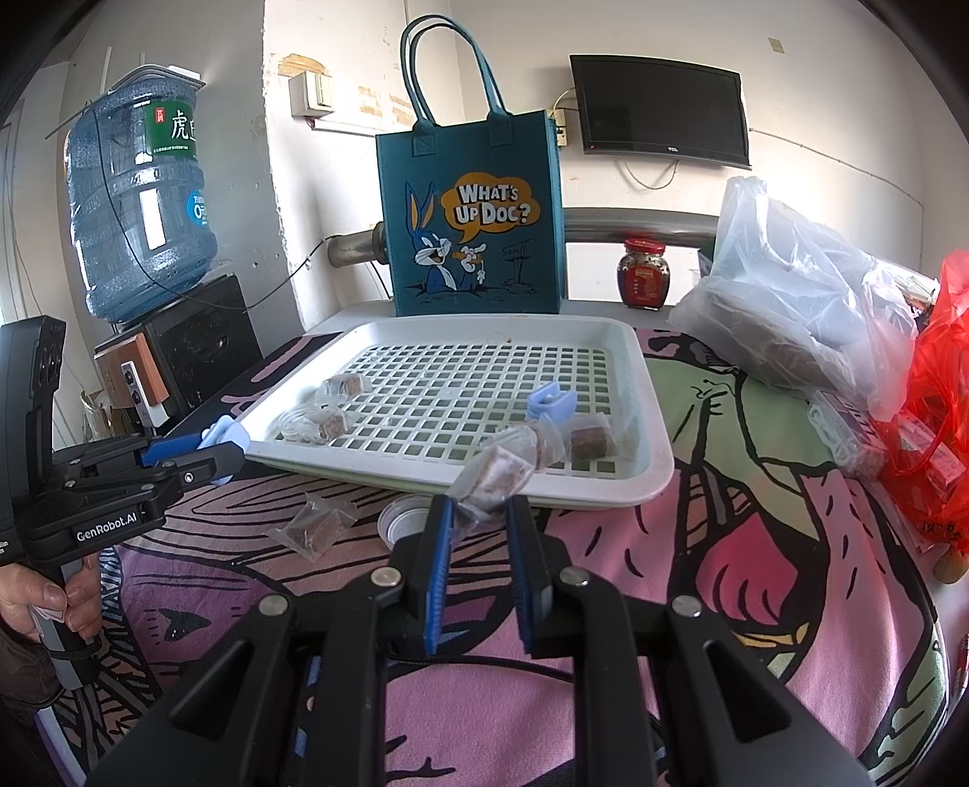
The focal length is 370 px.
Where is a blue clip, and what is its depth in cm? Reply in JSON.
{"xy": [553, 402], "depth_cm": 24.7}
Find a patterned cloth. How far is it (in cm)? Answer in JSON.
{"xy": [758, 528], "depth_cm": 16.3}
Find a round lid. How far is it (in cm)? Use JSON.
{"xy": [634, 244], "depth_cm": 46.9}
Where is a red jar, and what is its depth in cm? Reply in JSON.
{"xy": [644, 272], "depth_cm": 47.2}
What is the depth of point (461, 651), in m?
0.14
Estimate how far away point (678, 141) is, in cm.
104.5
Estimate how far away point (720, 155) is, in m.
1.01
